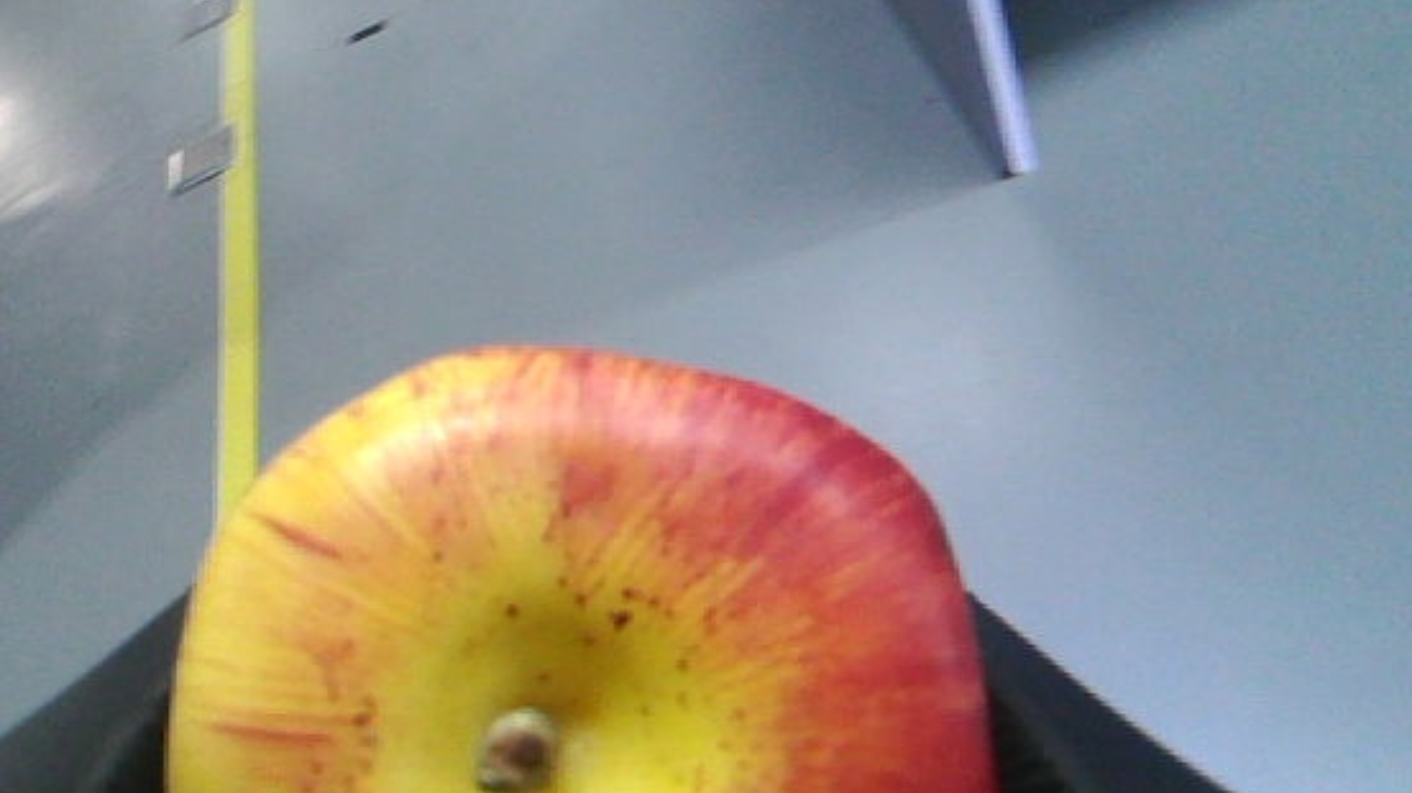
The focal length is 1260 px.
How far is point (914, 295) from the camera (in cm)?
134.1
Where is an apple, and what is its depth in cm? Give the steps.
Location: (581, 681)
Opposite edges: (175, 680), (980, 680)
Span in the image = 980 - 175 = 805 px
Real span: about 5.9 cm
Distance = focal length * real span / span in the image = 1260 * 5.9 / 805 = 9.2 cm
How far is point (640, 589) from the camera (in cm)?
9.3
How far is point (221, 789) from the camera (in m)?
0.089
